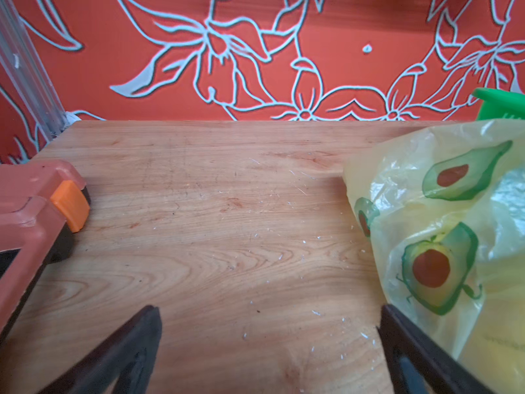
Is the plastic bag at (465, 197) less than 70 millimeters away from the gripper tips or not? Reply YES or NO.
NO.
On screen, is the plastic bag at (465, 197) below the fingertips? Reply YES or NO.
NO.
